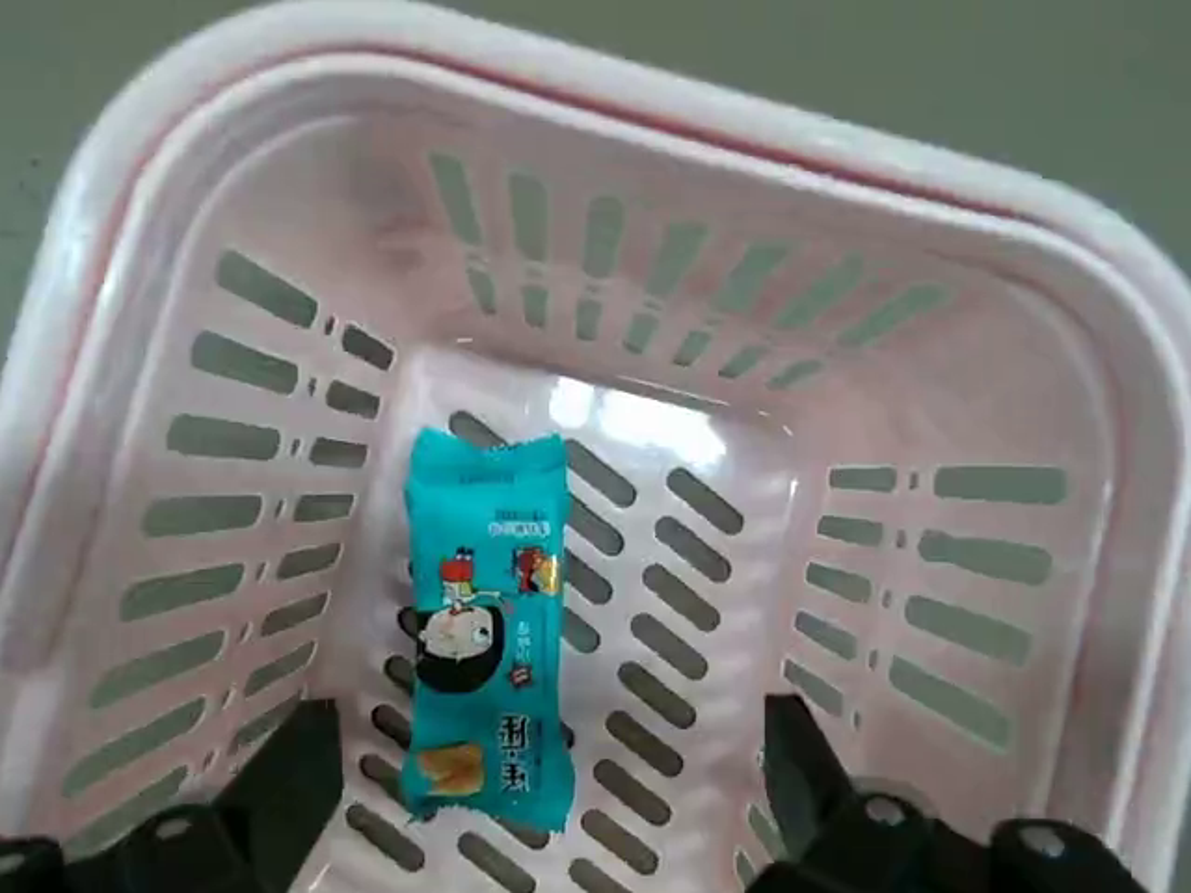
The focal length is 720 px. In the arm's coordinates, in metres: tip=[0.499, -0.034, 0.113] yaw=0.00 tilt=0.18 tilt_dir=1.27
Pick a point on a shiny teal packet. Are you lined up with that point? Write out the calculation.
Shiny teal packet: at (490, 614)
Going straight down, the gripper lands at: (559, 633)
Gap right in the picture ≈ -0.022 m
Gap up in the picture ≈ 0.007 m
Picture right, in the arm's axes = (cos(yaw), sin(yaw)) = (cos(0.00), sin(0.00)) = (1.000, 0.000)
Picture up, in the arm's axes = (-sin(yaw), cos(yaw)) = (0.000, 1.000)
Move = gap right × picture right + gap up × picture up = -0.022 × (1.000, 0.000) + 0.007 × (0.000, 1.000) = (-0.022, 0.007) m
Target = tip + move = (0.499, -0.034) + (-0.022, 0.007) = (0.477, -0.027) m
Length of the move = √((-0.022)² + 0.007²) = 0.023 m
Lined up (within 0.02 m)? 0.023 ≥ 0.02, so no
